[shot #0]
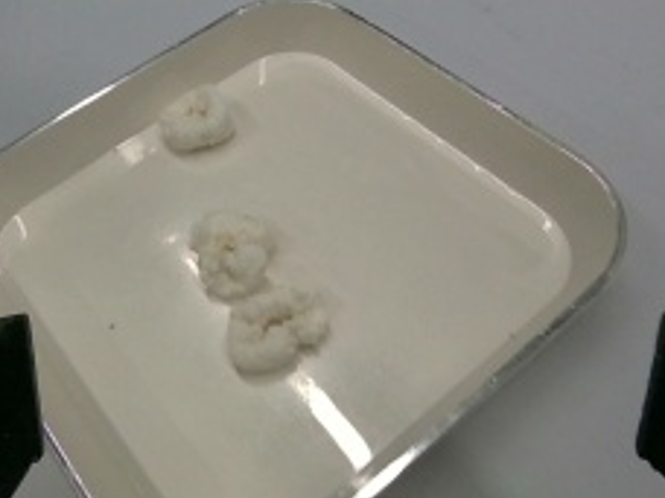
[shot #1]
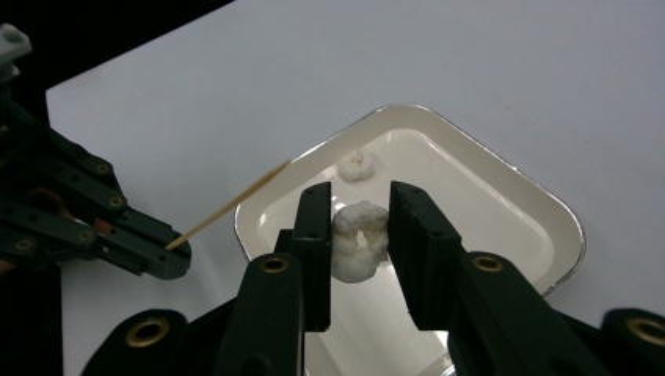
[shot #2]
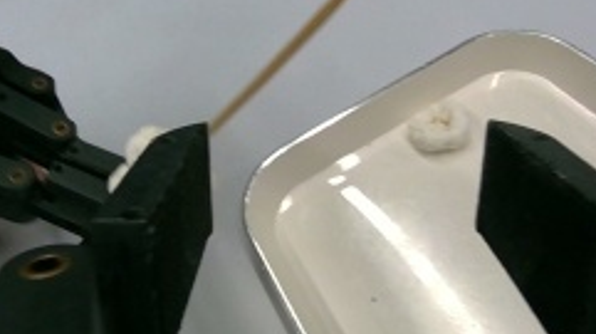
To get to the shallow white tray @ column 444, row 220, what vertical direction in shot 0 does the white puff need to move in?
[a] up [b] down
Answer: b
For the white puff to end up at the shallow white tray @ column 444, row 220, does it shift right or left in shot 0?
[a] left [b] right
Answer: b
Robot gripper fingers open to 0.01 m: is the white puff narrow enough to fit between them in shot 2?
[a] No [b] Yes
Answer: a
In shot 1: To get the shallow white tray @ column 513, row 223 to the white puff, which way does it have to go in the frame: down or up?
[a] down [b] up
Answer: b
